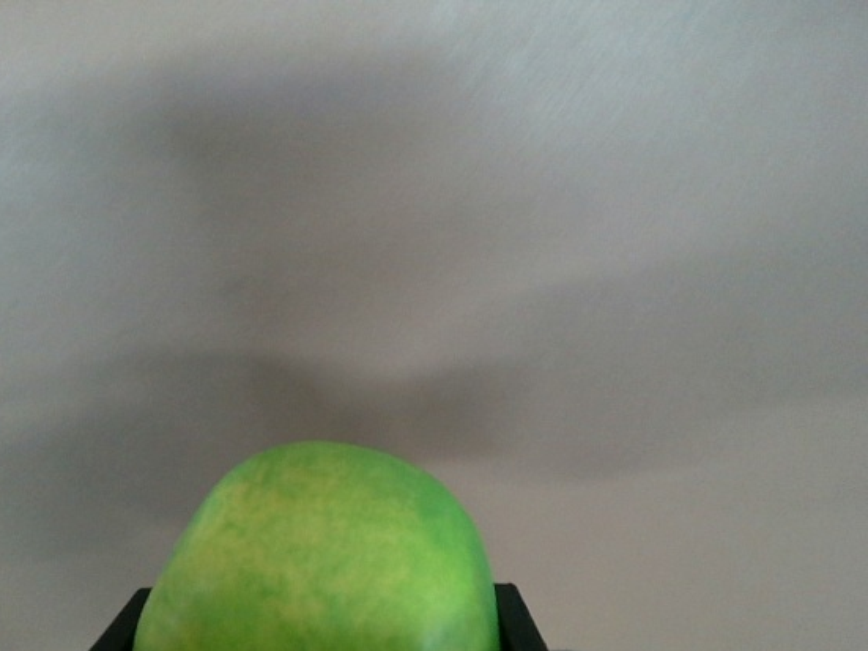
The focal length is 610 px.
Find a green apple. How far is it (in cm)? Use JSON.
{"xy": [320, 615], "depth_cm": 10.1}
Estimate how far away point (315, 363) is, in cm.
22.2
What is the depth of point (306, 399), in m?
0.229
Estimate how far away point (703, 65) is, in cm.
17.3
